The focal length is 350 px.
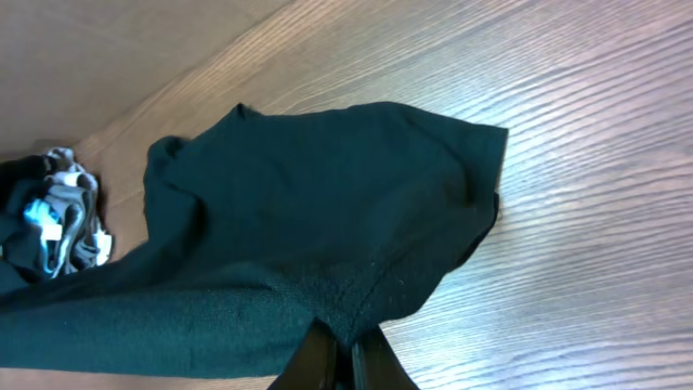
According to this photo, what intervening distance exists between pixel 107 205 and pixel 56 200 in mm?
82

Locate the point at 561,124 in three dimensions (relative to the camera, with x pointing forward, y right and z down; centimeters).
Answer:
(37.6, 23.5, -7.5)

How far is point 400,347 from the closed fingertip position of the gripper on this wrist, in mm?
387

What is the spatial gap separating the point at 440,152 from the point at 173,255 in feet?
1.357

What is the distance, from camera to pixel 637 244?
34.5 centimetres

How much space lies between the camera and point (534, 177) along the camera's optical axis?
0.385 metres

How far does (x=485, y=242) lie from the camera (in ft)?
1.323

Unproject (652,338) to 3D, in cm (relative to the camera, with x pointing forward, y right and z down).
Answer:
(33.8, 30.0, 14.1)

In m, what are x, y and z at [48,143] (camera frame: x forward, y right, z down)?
(0.694, -0.590, -0.100)

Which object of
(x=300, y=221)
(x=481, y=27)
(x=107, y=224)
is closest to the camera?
(x=481, y=27)

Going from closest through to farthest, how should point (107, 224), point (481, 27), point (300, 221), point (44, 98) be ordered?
point (481, 27) → point (300, 221) → point (44, 98) → point (107, 224)

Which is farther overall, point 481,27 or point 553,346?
point 481,27

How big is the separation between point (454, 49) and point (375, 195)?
20.2cm

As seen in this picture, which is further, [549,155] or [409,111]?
[409,111]

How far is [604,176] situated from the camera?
358 millimetres

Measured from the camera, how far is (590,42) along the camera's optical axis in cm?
36.6

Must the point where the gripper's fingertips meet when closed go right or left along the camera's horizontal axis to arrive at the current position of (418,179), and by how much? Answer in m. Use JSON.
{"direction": "right", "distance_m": 0.089}

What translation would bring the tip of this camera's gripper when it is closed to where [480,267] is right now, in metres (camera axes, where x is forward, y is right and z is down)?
(0.310, 0.158, 0.050)

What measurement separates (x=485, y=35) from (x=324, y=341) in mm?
438

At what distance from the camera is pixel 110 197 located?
68.8 centimetres

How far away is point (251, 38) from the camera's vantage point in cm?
55.4

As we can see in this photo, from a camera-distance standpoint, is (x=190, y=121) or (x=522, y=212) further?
(x=190, y=121)

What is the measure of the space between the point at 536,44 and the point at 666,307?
295 millimetres

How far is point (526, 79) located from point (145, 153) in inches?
24.84

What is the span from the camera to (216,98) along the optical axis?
58.1cm

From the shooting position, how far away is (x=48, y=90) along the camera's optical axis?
54.1cm

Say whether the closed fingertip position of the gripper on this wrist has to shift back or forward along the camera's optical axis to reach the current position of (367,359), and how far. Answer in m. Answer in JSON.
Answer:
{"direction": "back", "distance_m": 0.032}
